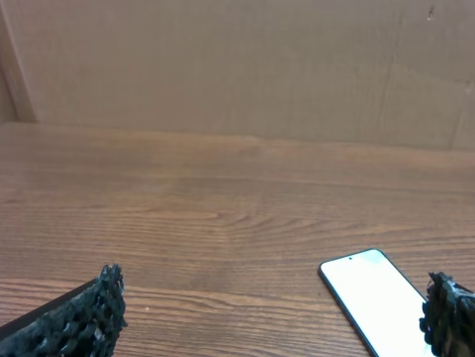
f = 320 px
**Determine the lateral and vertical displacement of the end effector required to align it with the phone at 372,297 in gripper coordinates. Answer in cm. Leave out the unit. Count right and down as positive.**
(8.6, 15.4)

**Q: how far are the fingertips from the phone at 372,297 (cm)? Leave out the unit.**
22.8

